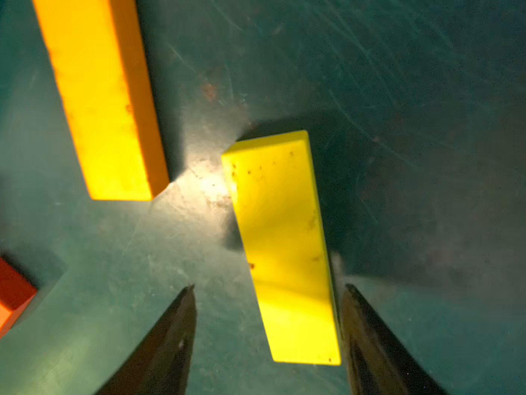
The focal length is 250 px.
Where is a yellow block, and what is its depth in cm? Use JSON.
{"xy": [266, 164], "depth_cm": 7.7}
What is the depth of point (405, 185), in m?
0.089
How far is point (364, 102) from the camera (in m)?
0.083
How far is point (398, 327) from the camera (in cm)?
10.7
